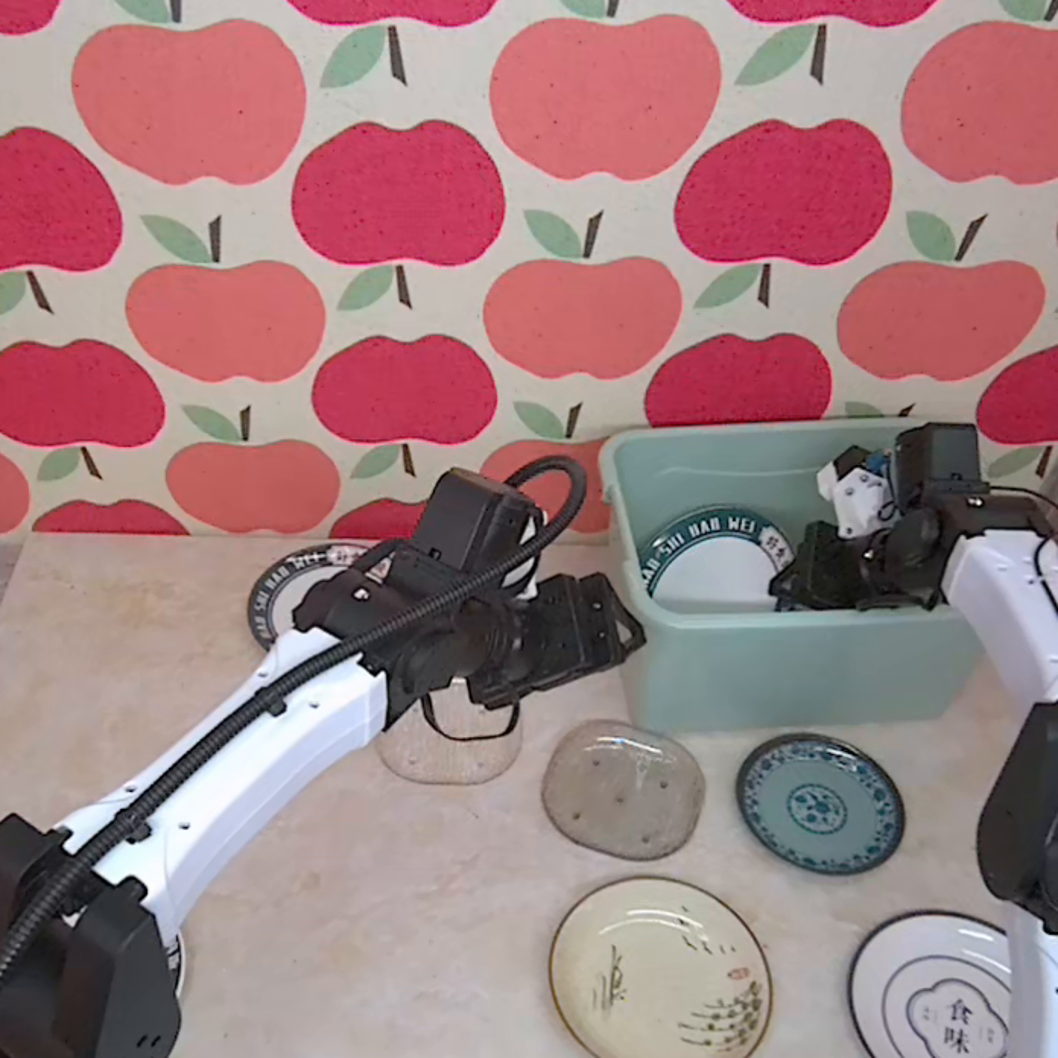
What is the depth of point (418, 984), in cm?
92.2
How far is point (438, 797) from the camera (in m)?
1.043
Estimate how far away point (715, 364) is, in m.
1.100
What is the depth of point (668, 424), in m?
1.133
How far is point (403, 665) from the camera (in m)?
0.596
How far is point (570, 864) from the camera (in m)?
0.990
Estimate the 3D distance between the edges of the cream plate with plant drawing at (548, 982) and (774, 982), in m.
0.183
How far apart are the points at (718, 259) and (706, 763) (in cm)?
46.5
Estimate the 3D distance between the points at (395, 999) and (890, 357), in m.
0.769
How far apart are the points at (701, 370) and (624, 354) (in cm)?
8.1
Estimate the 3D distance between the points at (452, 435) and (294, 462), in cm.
17.1
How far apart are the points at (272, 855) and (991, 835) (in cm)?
59.2
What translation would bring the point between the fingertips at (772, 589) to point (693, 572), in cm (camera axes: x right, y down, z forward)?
-6.1, -2.0, 6.0
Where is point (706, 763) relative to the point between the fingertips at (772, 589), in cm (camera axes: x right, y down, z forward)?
-6.0, 16.5, 1.2
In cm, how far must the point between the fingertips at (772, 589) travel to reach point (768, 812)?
20.8
